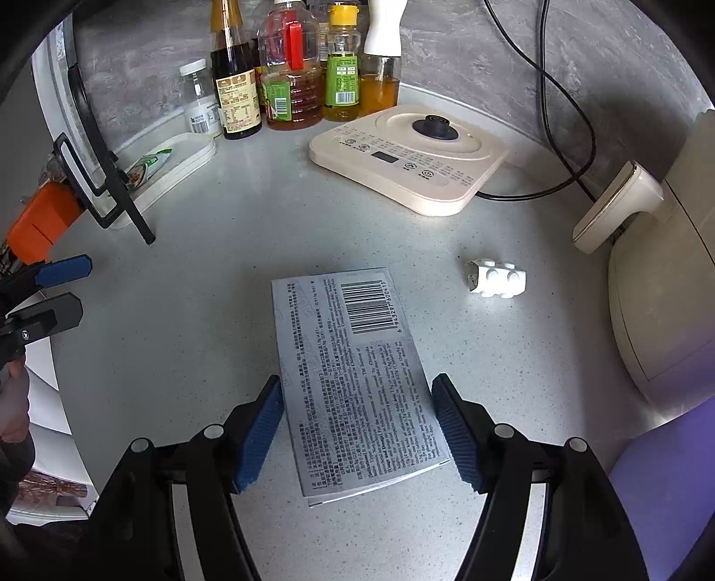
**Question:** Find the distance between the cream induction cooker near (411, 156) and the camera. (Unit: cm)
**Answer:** The range from the camera to the cream induction cooker near (411, 156) is 23.6 centimeters.

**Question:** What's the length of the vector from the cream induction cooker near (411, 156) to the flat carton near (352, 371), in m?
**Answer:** Going straight from the cream induction cooker near (411, 156) to the flat carton near (352, 371) covers 0.218 meters.

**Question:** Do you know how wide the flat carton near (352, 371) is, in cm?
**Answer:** In reality, the flat carton near (352, 371) is 6.2 centimeters wide.

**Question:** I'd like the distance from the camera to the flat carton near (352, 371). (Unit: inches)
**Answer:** The distance from the camera to the flat carton near (352, 371) is 4.5 inches.

